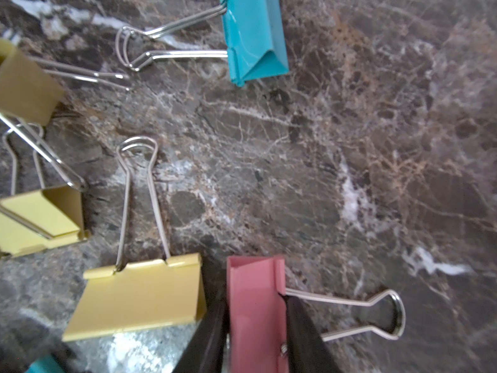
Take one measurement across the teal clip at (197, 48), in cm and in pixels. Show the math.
Real span ≈ 8.3 cm
Opposite edges: (119, 60), (284, 35)
Apparent span = √((284 − 119)² + (60 − 35)²) = 167 px
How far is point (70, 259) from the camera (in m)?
0.100
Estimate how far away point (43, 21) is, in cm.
10.9
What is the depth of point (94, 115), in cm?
10.5
